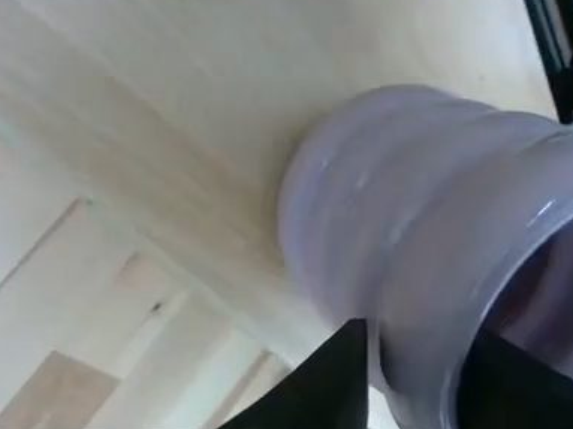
In image terms, is the lavender mug left of the end effector? Answer yes or no.
Answer: no
